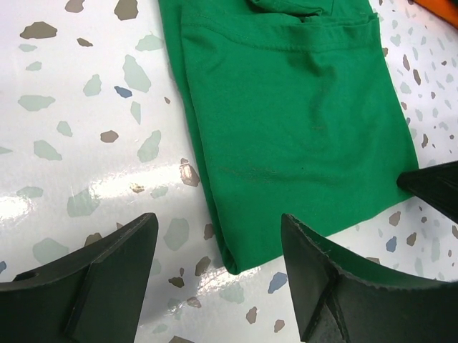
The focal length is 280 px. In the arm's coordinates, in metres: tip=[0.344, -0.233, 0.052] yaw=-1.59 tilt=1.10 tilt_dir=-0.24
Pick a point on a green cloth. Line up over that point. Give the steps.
Green cloth: pixel (299, 131)
Spot straight below the gripper: (194, 222)
Error right in the picture ≈ 0.083 m
Error up in the picture ≈ 0.075 m
Picture right, in the arm's axes = (cos(yaw), sin(yaw)) = (cos(-1.59), sin(-1.59)) = (-0.019, -1.000)
Picture up, in the arm's axes = (-sin(yaw), cos(yaw)) = (1.000, -0.019)
Move = error right · picture right + error up · picture up = 0.083 · (-0.019, -1.000) + 0.075 · (1.000, -0.019) = (0.073, -0.084) m
Goal = tip + move = (0.344, -0.233) + (0.073, -0.084) = (0.417, -0.317) m
Distance to move = √(0.073² + (-0.084)²) = 0.111 m
Already lined up (within 0.02 m)? 0.111 ≥ 0.02, so no
